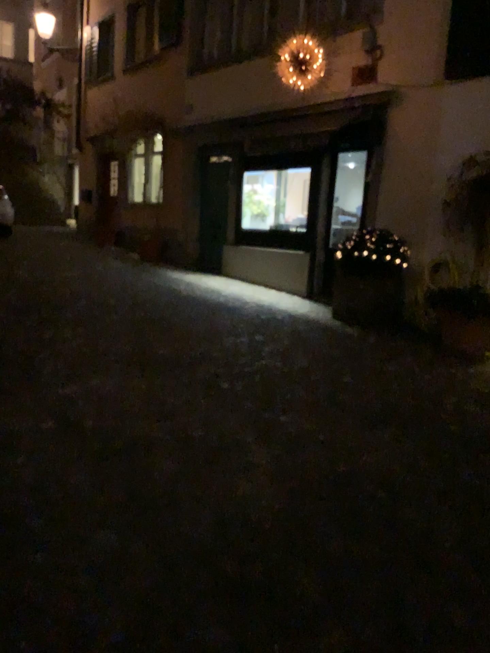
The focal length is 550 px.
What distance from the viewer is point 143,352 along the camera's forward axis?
4707mm

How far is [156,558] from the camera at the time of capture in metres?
2.12

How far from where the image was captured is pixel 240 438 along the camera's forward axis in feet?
10.6

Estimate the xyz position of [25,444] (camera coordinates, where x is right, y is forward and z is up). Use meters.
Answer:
(-1.16, 2.92, -0.66)

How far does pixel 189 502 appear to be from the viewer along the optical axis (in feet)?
8.27

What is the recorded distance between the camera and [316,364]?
4.81 metres

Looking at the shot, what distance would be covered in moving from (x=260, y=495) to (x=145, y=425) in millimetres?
960

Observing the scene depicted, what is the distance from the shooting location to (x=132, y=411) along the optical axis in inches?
138

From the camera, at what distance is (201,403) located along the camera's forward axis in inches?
147

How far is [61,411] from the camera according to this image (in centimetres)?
342

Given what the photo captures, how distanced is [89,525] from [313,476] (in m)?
1.15

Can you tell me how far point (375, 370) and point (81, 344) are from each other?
257 centimetres

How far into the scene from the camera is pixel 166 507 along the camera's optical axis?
8.11 ft

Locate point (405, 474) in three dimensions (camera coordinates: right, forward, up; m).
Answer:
(0.86, 2.91, -0.82)

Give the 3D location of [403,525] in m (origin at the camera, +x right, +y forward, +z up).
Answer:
(0.70, 2.43, -0.91)
